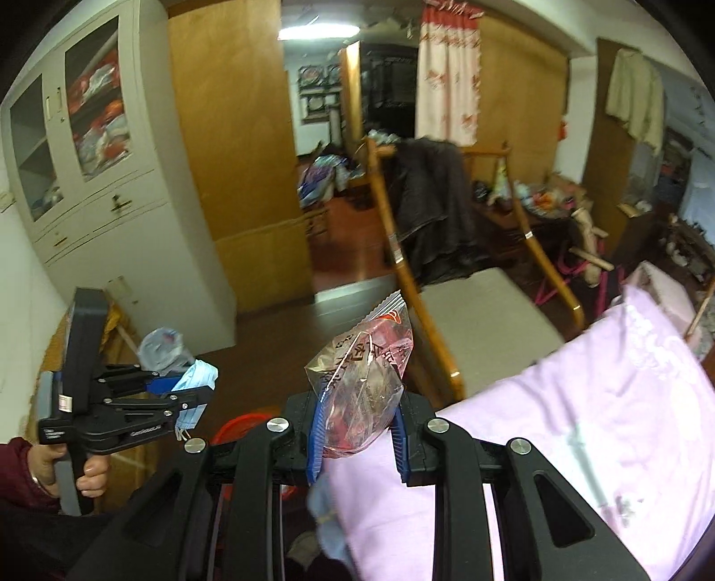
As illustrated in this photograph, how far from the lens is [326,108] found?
3.328 metres

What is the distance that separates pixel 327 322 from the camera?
1557 mm

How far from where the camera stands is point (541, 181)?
5.977 ft

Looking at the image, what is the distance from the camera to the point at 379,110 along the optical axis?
2969 mm

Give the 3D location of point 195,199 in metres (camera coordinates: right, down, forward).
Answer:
(-0.799, -0.513, 1.103)

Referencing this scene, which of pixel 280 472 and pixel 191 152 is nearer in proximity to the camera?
pixel 280 472

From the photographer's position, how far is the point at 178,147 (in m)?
0.869

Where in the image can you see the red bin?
(237, 429)

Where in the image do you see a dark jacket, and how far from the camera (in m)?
[429, 206], 0.728 m

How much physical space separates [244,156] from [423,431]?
1.415 m

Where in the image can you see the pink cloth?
(603, 411)

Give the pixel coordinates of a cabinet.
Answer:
[90,179]

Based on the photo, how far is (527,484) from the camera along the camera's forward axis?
48mm

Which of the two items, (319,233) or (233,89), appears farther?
(319,233)

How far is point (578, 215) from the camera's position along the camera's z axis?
1180mm

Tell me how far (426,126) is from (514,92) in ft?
2.574

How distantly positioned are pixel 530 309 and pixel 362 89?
11.456ft

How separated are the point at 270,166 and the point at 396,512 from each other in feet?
4.671

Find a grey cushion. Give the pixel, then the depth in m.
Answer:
(483, 322), 0.815 m

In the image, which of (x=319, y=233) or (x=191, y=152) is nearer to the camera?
(x=191, y=152)

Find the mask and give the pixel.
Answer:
[197,376]

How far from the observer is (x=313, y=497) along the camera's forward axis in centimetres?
28.5

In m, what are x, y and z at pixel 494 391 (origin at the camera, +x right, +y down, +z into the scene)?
(0.206, 0.133, 0.371)
